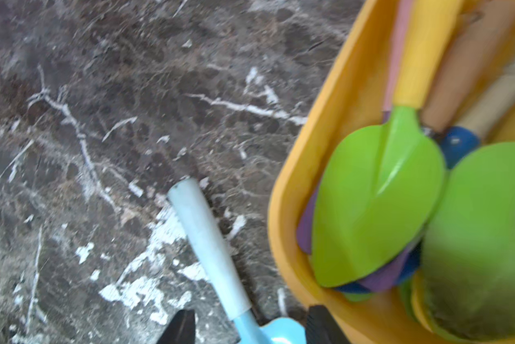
Is the plain wooden handle seen at 510,89 found on the right side of the jaws from the camera's view? (yes/no)
Yes.
Give the up/down error between the gripper's forward axis and the plain wooden handle seen at 510,89, measured in the wrist camera view. (in millimeters)
Looking through the wrist camera, the vertical separation between the gripper's forward line and the plain wooden handle seen at 510,89 is 55 millimeters up.
How far must the end effector move forward until its tips are level with the plain wooden handle seen at 510,89 in millimeters?
The gripper's remaining advance to be level with the plain wooden handle seen at 510,89 is 103 millimeters.
